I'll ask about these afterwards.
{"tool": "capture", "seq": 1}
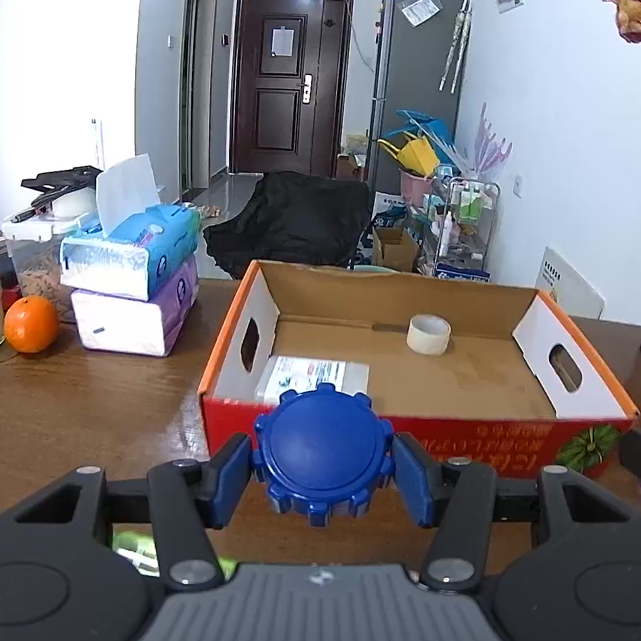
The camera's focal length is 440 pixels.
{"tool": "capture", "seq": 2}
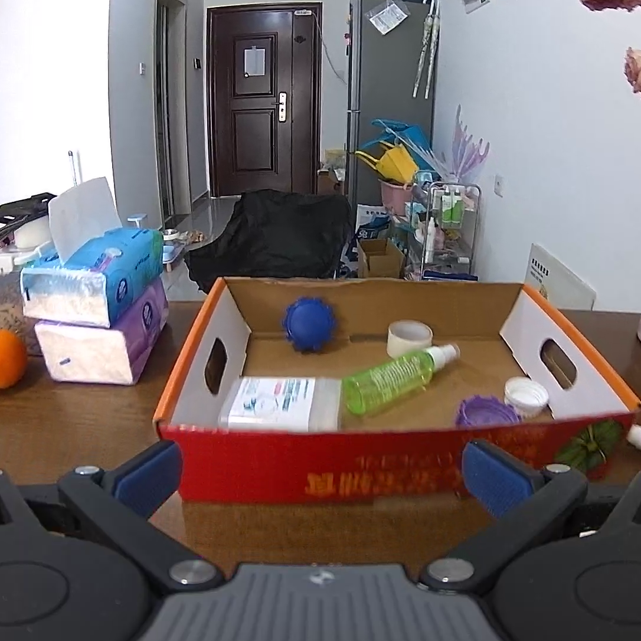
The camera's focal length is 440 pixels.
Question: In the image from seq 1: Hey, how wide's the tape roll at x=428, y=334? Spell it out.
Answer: Four centimetres

